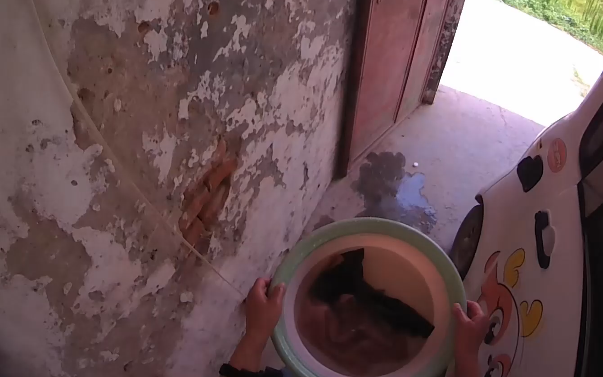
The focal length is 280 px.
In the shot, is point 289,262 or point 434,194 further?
point 434,194

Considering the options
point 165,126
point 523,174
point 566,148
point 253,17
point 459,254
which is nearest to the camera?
point 165,126

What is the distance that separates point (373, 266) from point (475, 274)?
0.637 meters

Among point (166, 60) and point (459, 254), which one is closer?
point (166, 60)

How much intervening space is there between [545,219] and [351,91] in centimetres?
96.2

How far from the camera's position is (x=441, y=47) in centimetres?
160.3

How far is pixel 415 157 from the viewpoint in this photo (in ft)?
5.795

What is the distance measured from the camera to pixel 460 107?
1970mm

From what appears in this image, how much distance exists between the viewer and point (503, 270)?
0.706 metres

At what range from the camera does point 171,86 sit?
397 mm

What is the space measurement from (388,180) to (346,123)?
520 millimetres

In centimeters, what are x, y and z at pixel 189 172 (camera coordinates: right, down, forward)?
(-22.7, -2.7, 52.9)

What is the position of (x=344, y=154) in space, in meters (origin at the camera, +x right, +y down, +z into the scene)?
(0.239, -0.190, 1.528)

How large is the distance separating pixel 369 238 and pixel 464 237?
96.6 centimetres

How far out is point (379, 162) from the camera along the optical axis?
1745 millimetres

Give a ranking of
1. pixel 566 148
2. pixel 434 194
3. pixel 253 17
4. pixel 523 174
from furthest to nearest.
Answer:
pixel 434 194 > pixel 523 174 > pixel 566 148 > pixel 253 17

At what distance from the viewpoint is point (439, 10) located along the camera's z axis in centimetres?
126.7

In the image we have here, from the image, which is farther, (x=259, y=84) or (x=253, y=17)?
(x=259, y=84)

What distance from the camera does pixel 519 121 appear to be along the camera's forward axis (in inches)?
74.51

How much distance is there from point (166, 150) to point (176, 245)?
227 mm

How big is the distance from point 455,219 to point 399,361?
4.119ft

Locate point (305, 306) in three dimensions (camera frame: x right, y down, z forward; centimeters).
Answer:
(0.0, 24.7, 54.3)

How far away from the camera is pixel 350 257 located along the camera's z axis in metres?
0.593
